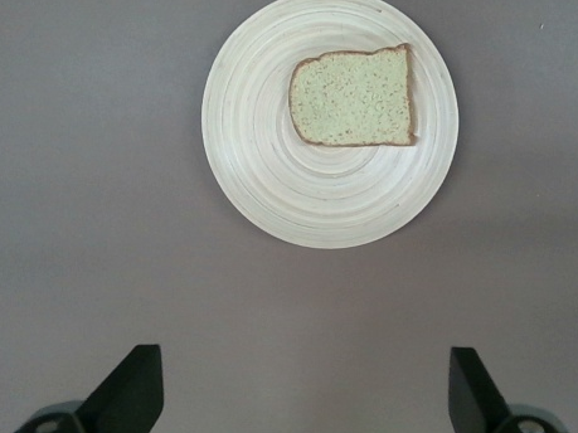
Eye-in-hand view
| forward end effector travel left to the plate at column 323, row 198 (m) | 0.448 |
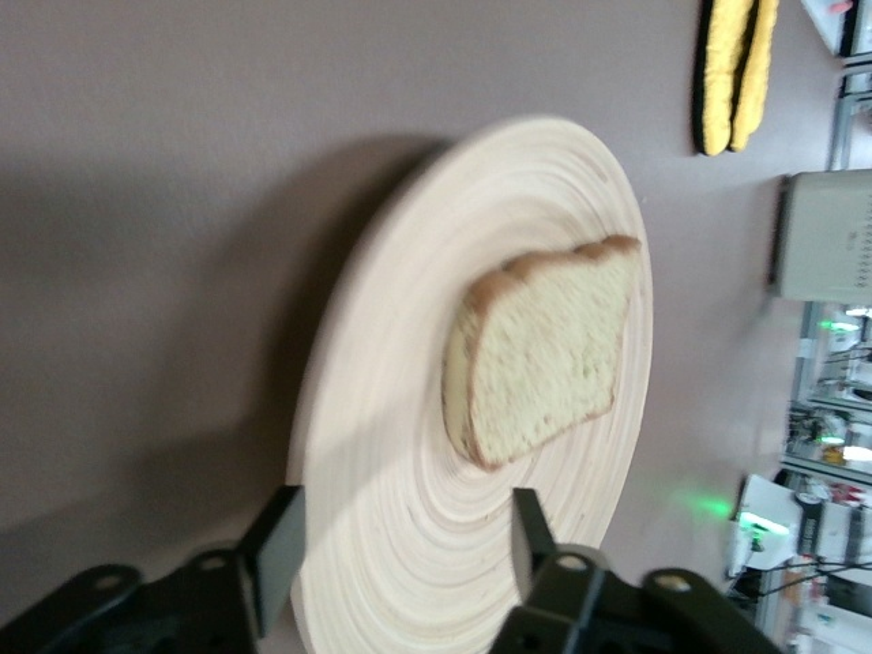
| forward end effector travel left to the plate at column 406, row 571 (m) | 0.080 |
